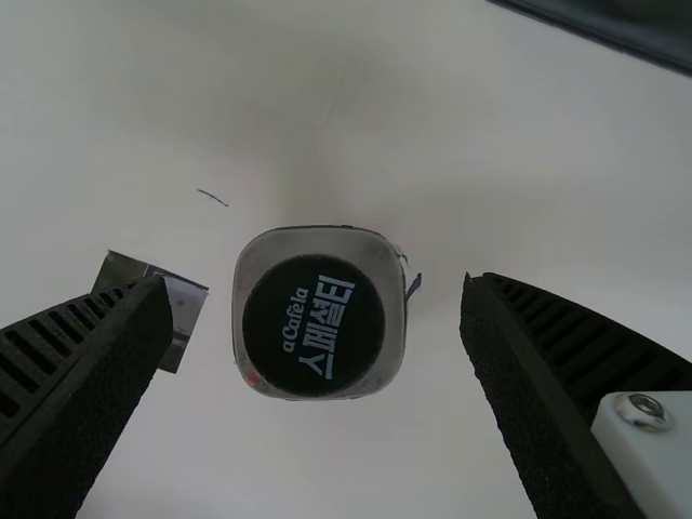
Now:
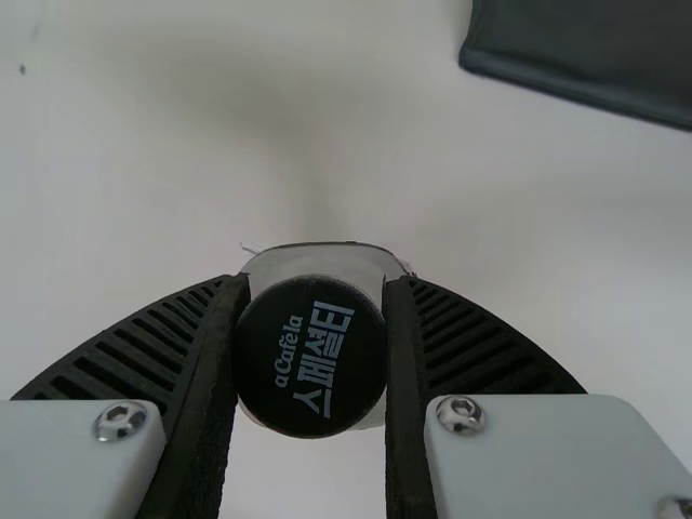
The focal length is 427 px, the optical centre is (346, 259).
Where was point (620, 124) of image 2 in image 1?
[651, 77]
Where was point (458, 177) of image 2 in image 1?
[459, 125]
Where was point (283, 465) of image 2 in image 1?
[233, 443]
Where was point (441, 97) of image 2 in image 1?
[447, 28]
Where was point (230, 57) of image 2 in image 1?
out of view
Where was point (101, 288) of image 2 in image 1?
[24, 226]
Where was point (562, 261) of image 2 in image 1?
[570, 231]
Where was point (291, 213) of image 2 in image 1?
[259, 152]
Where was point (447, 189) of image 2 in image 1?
[445, 138]
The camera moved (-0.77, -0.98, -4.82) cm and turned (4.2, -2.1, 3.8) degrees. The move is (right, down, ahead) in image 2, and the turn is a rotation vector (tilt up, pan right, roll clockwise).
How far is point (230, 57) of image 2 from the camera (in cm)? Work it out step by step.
Match in image 1: out of view, so can't triangulate
Depth ≈ 35.3 cm
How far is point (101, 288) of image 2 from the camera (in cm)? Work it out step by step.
Match in image 1: (24, 226)
Lens distortion: small
Corrected for the turn = (24, 226) rotated by (-4.2, 2.1, -3.8) degrees = (48, 278)
Disparity in x = 48 − 101 = -53 px
Pixels from centre = 48 − 346 = -298 px
Depth = (focal length × move right − pixels from centre × move ahead) ÷ disparity = (427 × (-0.77) − (-298) × (-4.82)) ÷ (-53) = (-328.79 − 1436.36) ÷ (-53) = -1765.15 ÷ (-53) = 33.3 cm
